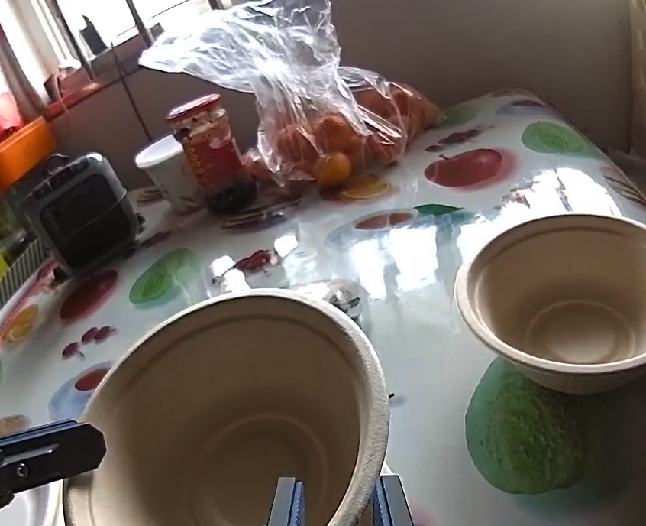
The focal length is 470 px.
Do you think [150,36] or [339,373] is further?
[150,36]

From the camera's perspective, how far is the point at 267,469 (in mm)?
182

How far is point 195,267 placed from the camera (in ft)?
1.512

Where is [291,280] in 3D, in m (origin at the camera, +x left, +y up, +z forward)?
(0.026, -0.014, 0.386)

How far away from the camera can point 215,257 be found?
464mm

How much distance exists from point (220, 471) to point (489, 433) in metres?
0.134

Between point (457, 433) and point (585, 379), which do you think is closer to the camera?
point (585, 379)

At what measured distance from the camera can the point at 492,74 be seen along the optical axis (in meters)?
0.648

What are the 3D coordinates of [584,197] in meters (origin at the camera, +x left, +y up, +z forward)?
(-0.215, 0.065, 0.350)

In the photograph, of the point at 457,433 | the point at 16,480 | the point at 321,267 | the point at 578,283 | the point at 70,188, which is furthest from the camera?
the point at 70,188

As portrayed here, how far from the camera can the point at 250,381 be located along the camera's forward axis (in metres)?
0.193

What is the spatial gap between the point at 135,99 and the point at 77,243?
1.242ft

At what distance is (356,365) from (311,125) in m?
0.403

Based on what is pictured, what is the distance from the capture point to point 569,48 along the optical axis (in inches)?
23.54

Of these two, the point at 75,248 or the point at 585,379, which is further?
the point at 75,248

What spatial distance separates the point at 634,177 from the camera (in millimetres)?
607

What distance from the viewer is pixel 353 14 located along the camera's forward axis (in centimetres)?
64.4

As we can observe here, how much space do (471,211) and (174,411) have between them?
30.0 centimetres

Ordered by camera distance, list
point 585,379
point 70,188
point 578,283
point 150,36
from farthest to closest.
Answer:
point 150,36 > point 70,188 > point 578,283 > point 585,379

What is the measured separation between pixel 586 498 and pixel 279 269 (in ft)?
0.983

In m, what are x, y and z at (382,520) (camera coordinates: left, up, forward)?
(-0.013, -0.056, 0.091)

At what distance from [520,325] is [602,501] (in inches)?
4.49

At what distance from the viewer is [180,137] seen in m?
0.500
